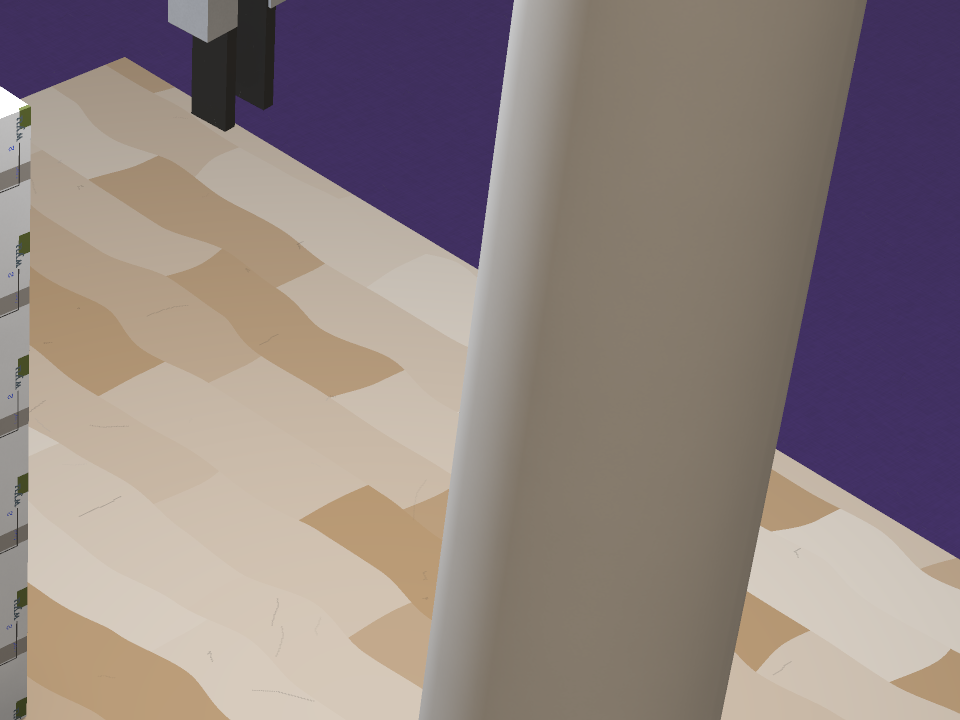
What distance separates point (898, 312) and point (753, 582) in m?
1.949

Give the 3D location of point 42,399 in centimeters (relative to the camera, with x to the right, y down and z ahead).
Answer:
(-19.7, 1.8, 197.7)

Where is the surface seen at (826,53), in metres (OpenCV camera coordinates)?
(0.071, -0.063, 0.900)

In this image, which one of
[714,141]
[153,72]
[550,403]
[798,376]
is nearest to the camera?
[714,141]

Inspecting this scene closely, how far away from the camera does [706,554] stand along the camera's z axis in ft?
3.258

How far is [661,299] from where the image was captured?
0.930m

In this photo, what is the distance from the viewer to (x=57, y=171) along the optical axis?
2141mm

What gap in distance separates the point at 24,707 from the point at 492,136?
2283 millimetres

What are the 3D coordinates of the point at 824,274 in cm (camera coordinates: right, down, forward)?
(30.4, -7.5, 386.7)

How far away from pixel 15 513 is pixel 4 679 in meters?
0.080

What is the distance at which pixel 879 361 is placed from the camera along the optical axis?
12.324 ft

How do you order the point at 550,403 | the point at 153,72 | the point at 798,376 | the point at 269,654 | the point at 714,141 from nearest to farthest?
the point at 714,141 → the point at 550,403 → the point at 269,654 → the point at 798,376 → the point at 153,72

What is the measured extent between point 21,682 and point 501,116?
0.870 meters

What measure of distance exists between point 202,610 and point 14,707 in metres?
0.110

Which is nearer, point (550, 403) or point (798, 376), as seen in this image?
point (550, 403)

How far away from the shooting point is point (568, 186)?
0.919 meters

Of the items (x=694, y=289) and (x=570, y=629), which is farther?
(x=570, y=629)

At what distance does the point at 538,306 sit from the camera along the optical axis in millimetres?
945

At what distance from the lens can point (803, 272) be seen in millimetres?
954

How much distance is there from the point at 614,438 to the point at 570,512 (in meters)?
0.026

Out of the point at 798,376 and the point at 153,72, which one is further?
the point at 153,72

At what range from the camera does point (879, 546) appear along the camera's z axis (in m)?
1.923

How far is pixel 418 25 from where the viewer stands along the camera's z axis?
419.4 centimetres
